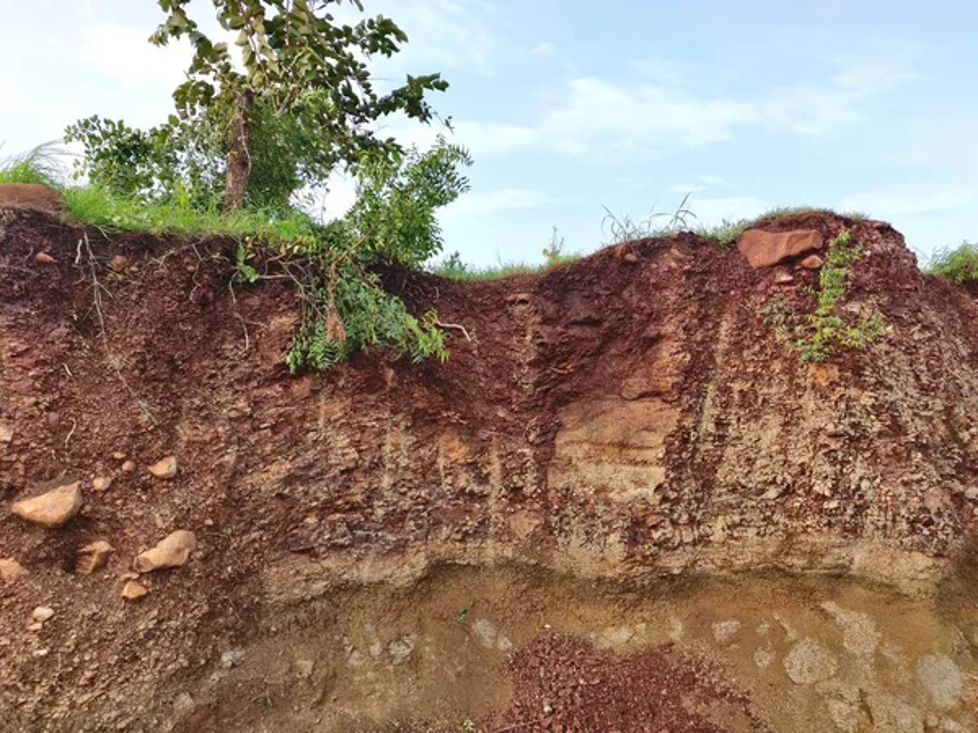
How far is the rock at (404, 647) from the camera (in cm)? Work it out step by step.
Opposite edges: (402, 635), (402, 663)
Actual size ≈ 19.5 cm
Size in the image = 663 − 635 = 28 px
Focal length ≈ 680 px
Distance = focal length × actual size / size in the image = 680 × 19.5 / 28 = 473.6 cm
